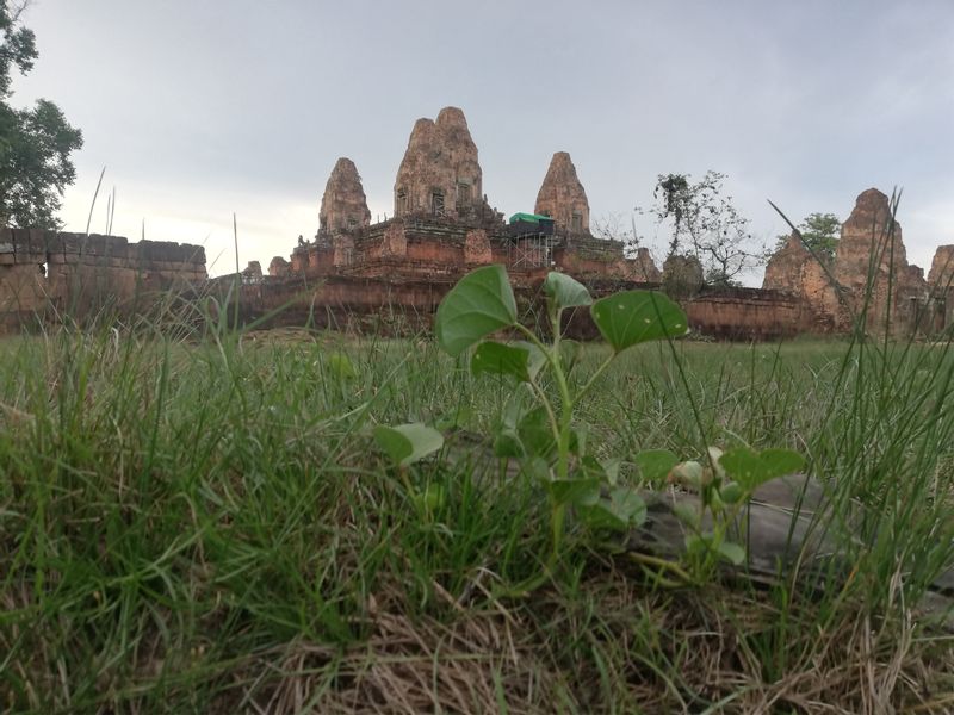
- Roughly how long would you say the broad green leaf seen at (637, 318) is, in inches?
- approximately 2.5 inches
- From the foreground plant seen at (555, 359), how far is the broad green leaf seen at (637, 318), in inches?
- approximately 2.4 inches
